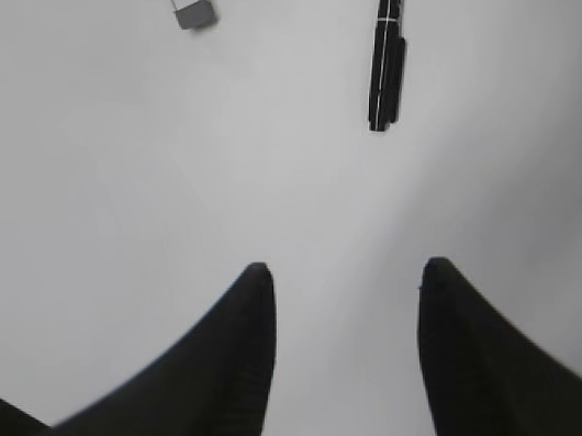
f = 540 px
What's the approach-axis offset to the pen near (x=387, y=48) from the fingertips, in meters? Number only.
0.141
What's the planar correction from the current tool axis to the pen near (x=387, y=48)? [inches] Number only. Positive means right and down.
(0.8, -1.2)
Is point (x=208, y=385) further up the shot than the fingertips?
no
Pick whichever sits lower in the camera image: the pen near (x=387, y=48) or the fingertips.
the fingertips
